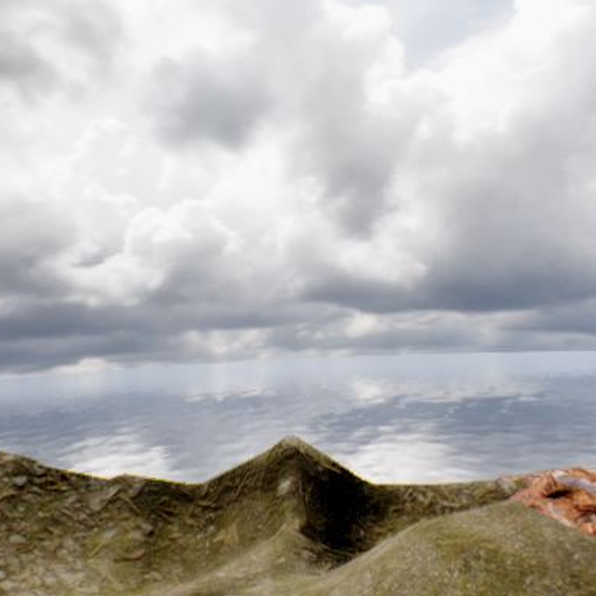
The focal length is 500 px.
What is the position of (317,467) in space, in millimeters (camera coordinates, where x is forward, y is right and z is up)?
(30384, 862, -9718)

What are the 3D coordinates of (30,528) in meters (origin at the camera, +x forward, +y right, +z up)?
(25.62, -13.79, -11.66)

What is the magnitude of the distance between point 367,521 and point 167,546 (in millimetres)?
10599

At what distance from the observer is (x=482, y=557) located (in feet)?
33.8

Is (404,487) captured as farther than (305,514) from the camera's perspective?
Yes

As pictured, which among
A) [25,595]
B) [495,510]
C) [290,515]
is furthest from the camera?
[290,515]

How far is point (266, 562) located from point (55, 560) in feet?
33.8

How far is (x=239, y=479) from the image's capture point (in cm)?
3024

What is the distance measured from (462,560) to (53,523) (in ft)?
77.4

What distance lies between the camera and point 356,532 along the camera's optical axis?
27.5 m

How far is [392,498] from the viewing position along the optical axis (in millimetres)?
30939

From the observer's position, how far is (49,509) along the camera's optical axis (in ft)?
88.6

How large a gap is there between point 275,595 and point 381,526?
14197 mm

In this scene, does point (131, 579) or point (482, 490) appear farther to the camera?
point (482, 490)

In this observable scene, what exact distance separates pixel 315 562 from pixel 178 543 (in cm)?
784

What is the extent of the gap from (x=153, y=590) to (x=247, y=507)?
6.92 m

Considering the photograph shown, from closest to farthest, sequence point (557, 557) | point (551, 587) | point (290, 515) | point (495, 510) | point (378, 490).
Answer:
point (551, 587) → point (557, 557) → point (495, 510) → point (290, 515) → point (378, 490)

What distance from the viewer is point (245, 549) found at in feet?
84.1

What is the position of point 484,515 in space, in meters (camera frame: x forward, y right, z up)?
(12.10, 4.02, -4.78)

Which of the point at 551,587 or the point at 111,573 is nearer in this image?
the point at 551,587

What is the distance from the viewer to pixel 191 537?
2739 centimetres

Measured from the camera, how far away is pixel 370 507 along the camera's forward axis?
29882 mm

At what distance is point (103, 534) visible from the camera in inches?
1036
